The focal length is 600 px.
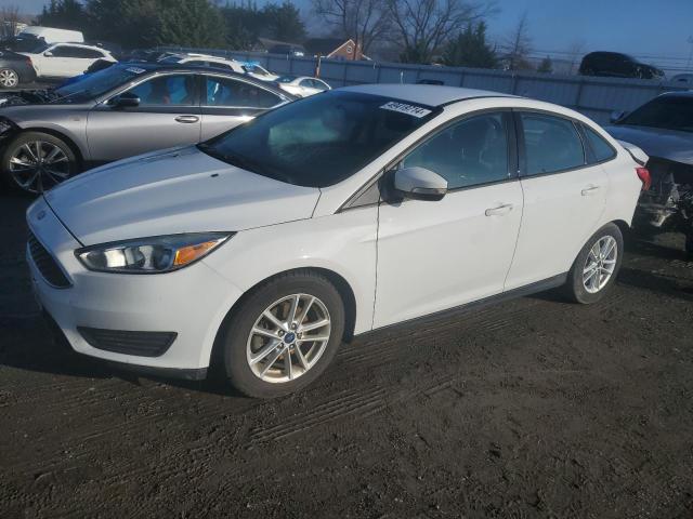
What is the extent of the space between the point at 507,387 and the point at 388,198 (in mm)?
1366

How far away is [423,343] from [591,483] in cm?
150

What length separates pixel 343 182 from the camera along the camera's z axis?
3254mm

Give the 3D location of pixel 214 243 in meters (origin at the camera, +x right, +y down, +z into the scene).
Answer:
(-0.63, -0.08, 2.85)

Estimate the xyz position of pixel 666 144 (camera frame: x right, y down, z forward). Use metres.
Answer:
(3.54, -1.28, 6.61)

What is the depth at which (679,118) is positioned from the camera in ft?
25.0

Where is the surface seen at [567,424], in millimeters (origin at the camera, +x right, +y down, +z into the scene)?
(1212, 904, 3268)

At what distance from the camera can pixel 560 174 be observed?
4.27 metres

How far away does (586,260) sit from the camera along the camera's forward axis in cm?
470

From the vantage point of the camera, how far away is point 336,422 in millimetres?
3115

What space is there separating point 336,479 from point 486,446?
83cm

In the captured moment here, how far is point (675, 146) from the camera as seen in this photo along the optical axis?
6512 millimetres

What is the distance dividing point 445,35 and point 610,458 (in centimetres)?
6613

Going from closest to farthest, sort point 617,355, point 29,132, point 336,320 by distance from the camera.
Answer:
point 336,320, point 617,355, point 29,132

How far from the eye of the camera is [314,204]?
3.13 metres

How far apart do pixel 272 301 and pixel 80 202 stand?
3.90 ft

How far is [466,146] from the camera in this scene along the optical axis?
149 inches

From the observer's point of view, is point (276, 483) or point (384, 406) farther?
point (384, 406)

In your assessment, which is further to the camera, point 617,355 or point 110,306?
point 617,355

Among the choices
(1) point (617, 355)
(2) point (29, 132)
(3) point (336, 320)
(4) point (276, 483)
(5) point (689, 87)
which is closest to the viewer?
(4) point (276, 483)

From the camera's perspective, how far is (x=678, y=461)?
3.04 m

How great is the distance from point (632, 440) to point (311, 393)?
1748mm
